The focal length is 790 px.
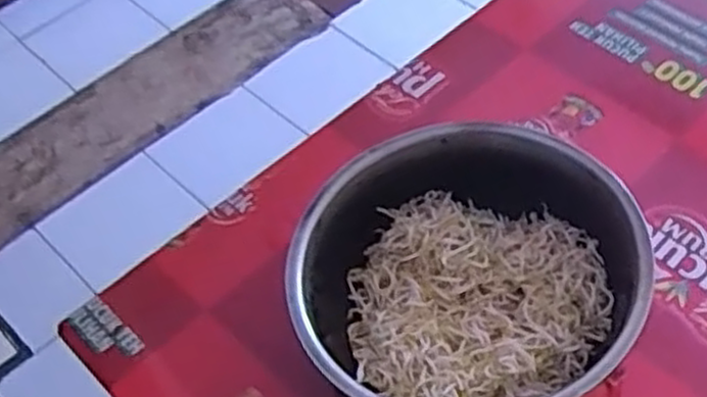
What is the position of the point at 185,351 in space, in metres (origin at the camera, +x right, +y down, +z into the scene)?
(-0.158, 0.147, 0.770)

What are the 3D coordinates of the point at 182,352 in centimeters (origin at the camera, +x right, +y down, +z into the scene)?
(-16.1, 14.8, 77.0)

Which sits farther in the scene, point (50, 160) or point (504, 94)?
point (50, 160)

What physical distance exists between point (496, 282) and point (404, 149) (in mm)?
148

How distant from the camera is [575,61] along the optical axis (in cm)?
90.6

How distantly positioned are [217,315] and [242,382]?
0.070 meters

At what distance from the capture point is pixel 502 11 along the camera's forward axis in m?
0.956

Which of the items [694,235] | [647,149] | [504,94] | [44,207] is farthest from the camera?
[44,207]

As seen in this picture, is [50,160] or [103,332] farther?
[50,160]

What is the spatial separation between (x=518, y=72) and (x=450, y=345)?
37.5 centimetres

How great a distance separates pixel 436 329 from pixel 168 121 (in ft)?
4.706

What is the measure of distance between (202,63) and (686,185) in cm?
155.4

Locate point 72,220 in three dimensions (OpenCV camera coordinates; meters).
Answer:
(-0.633, 0.057, 1.909)

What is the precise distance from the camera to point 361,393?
22.63 inches

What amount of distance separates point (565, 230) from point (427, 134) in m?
0.157

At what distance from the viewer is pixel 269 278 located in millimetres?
790

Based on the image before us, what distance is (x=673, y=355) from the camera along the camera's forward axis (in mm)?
667

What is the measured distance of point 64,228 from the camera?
190.3 cm

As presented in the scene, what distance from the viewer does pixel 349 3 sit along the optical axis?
2184mm

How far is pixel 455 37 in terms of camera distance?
952 mm

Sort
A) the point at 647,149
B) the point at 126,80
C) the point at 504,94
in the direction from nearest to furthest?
the point at 647,149, the point at 504,94, the point at 126,80

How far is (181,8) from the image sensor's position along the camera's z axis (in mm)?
2359
